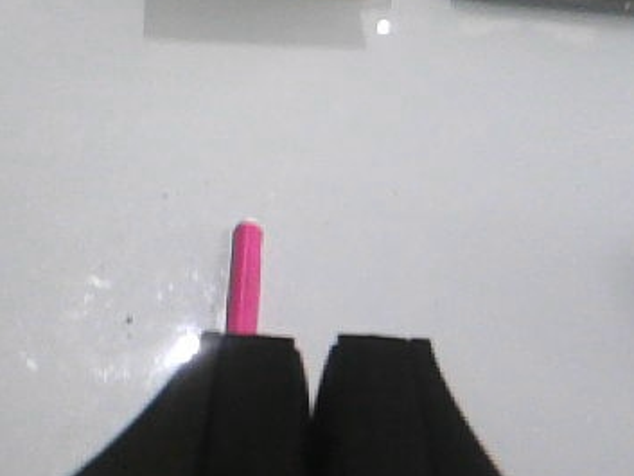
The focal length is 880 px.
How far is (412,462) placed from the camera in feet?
0.293

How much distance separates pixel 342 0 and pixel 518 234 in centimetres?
22.7

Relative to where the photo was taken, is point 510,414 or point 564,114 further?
point 564,114

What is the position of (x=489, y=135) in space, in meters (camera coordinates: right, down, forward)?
(0.106, -0.063, 0.540)

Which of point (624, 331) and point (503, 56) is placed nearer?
point (624, 331)

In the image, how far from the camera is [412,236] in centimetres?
48.1

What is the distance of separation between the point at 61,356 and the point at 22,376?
0.019 meters

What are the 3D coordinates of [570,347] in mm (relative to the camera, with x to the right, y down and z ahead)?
(127, 55, 446)

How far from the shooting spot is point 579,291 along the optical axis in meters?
0.469

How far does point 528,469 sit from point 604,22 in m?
0.358

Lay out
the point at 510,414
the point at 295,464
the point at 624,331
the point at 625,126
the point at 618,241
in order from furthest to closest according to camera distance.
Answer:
the point at 625,126
the point at 618,241
the point at 624,331
the point at 510,414
the point at 295,464

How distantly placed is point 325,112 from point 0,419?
10.19 inches

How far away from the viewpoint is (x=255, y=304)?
431 mm

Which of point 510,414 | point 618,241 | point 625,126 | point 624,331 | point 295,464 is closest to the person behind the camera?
point 295,464

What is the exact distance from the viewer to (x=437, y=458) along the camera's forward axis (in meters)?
0.091

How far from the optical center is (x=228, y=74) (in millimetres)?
553

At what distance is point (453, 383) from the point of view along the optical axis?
42.6 cm

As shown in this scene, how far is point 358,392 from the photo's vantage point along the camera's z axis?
0.335 ft

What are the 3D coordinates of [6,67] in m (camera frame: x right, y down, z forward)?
(-0.190, -0.104, 0.537)

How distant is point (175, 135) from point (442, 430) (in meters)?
0.436

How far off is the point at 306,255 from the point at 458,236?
8.7cm

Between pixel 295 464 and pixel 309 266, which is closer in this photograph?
pixel 295 464

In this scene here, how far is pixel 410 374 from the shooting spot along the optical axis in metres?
0.106
